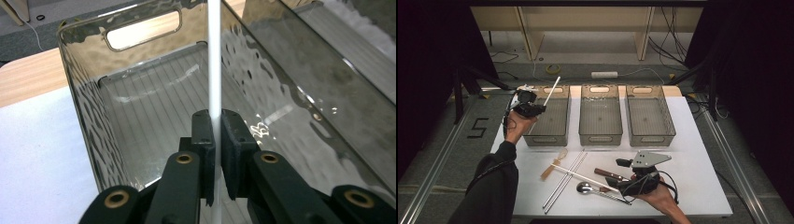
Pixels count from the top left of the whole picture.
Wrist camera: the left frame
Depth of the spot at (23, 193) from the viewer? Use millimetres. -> 186 millimetres or so.
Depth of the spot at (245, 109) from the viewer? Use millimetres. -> 225 millimetres or so.
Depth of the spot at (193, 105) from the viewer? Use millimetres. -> 228 millimetres or so.
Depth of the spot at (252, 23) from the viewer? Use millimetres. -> 254 millimetres or so.
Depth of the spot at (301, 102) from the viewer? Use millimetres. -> 155 millimetres or so.
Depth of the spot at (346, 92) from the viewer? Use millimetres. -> 173 millimetres or so.
